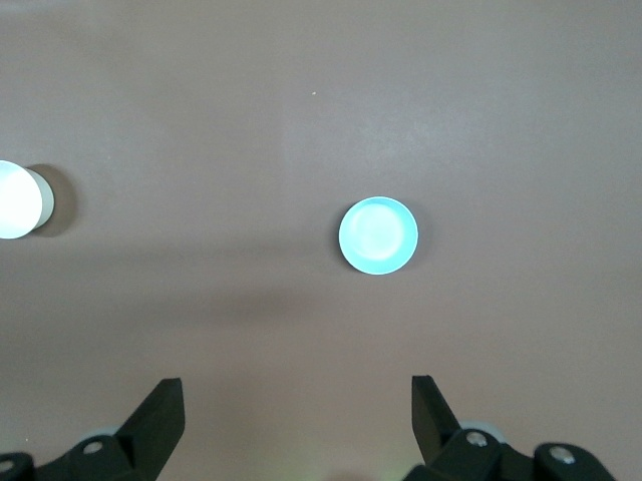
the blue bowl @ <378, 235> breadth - 0.124 m
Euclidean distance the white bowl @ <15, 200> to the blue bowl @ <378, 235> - 0.577 m
